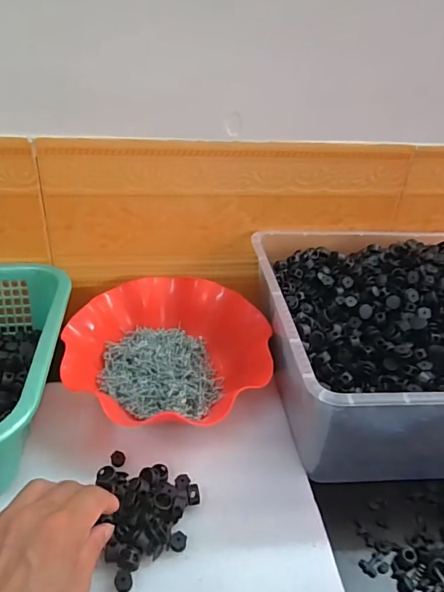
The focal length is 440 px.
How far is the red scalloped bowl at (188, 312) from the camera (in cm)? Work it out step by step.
Edges: (60, 365), (273, 364)
True size: about 24.7 cm
Size in the image = sqrt((273 - 60)^2 + (365 - 364)^2) = 213 px
Distance from the camera = focal length * true size / size in the image = 440 * 24.7 / 213 = 51.0 cm
